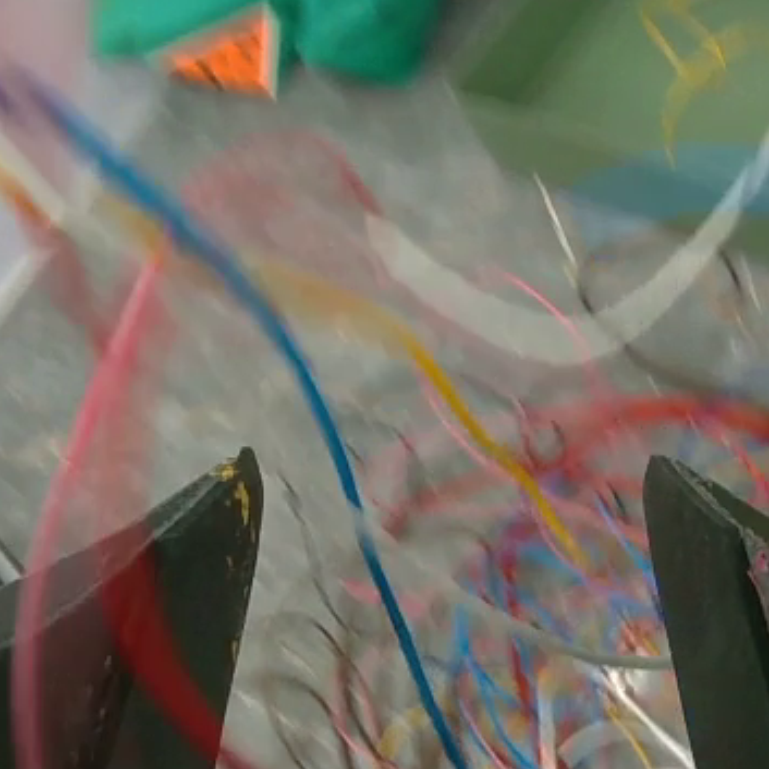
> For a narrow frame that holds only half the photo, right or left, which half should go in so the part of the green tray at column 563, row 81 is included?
right
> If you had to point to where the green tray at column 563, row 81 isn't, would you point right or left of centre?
left
